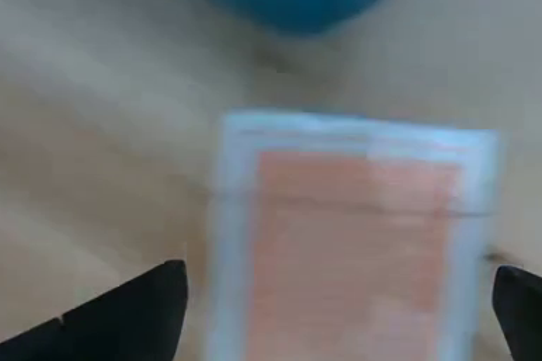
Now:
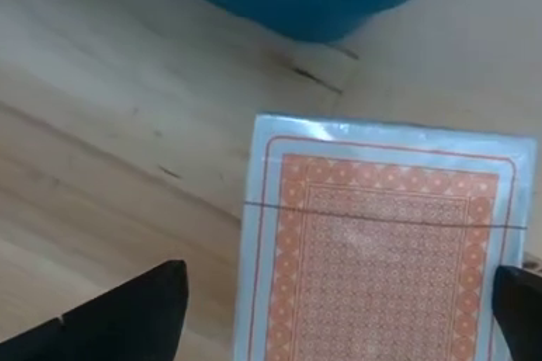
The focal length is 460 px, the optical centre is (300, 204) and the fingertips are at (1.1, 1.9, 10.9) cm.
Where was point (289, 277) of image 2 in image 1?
[259, 265]
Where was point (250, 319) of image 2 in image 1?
[228, 299]
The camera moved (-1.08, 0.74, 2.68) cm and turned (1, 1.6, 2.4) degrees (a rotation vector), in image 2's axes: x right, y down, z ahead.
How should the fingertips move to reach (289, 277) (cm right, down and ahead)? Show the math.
Match in image 1: (259, 265)
Lens distortion: small
Corrected for the turn = (259, 265) rotated by (-1, -1.6, -2.4) degrees = (249, 275)
Shift in x = 249 − 289 = -40 px
Pixels from centre = 249 − 300 = -51 px
Depth = (focal length × move right − pixels from centre × move ahead) ÷ shift = (460 × (-1.08) − (-51) × 2.68) ÷ (-40) = (-496.8 − (-136.68)) ÷ (-40) = -360.12 ÷ (-40) = 9.0 cm
Right of the camera = (x − centre x) × depth ÷ focal length = (289 − 300) × 9.0 ÷ 460 = -0.2 cm
Down from the camera = (y − centre y) × depth ÷ focal length = (277 − 204) × 9.0 ÷ 460 = 1.4 cm
Offset = (right, down, depth) − fingertips = (-0.2, 1.4, 9.0) − (1.1, 1.9, 10.9) = (-1.3, -0.5, -1.9) cm
Between the fingers? maybe
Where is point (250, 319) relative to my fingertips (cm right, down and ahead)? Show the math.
Match in image 1: (228, 299)
Lens distortion: small
Corrected for the turn = (228, 299) rotated by (-1, -1.6, -2.4) degrees = (219, 311)
Shift in x = 219 − 250 = -31 px
Pixels from centre = 219 − 300 = -81 px
Depth = (focal length × move right − pixels from centre × move ahead) ÷ shift = (460 × (-1.08) − (-81) × 2.68) ÷ (-31) = (-496.8 − (-217.08)) ÷ (-31) = -279.72 ÷ (-31) = 9.0 cm
Right of the camera = (x − centre x) × depth ÷ focal length = (250 − 300) × 9.0 ÷ 460 = -1.0 cm
Down from the camera = (y − centre y) × depth ÷ focal length = (319 − 204) × 9.0 ÷ 460 = 2.2 cm
Offset = (right, down, depth) − fingertips = (-1.0, 2.2, 9.0) − (1.1, 1.9, 10.9) = (-2.1, 0.3, -1.9) cm
Between the fingers? maybe
